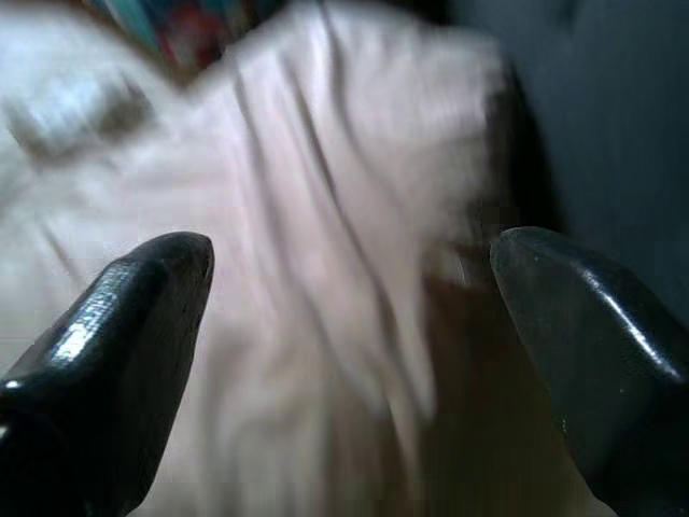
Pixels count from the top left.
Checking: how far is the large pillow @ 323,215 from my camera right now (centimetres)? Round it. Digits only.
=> 31
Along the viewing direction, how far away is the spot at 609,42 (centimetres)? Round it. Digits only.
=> 32
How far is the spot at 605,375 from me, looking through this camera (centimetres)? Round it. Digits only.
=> 7
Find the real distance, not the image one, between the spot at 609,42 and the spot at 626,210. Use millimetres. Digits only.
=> 128
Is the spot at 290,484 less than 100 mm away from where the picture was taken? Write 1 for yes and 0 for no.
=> 0
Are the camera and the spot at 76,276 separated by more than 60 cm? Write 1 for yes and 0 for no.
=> 0
